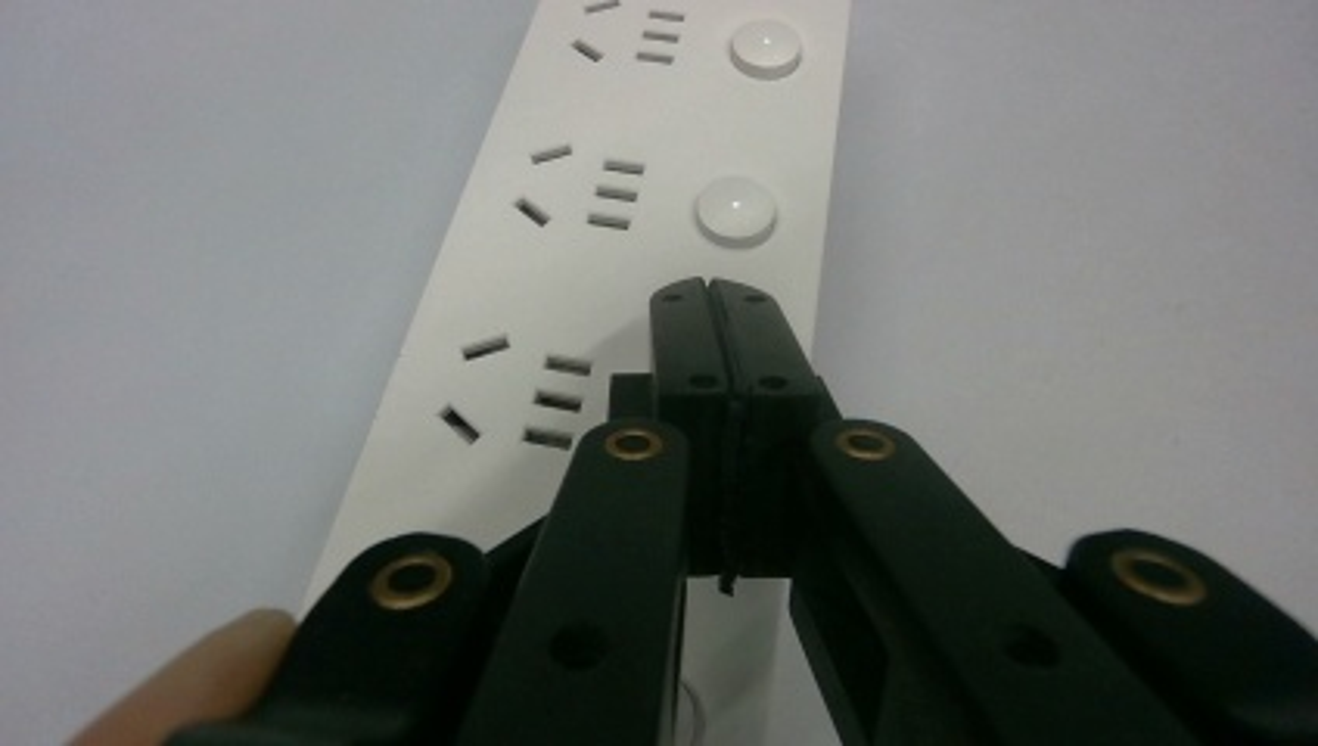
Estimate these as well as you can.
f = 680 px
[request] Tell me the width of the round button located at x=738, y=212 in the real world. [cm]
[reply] 1.4
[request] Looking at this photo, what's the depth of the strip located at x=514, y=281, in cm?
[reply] 11.7
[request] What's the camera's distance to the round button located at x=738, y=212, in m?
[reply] 0.120
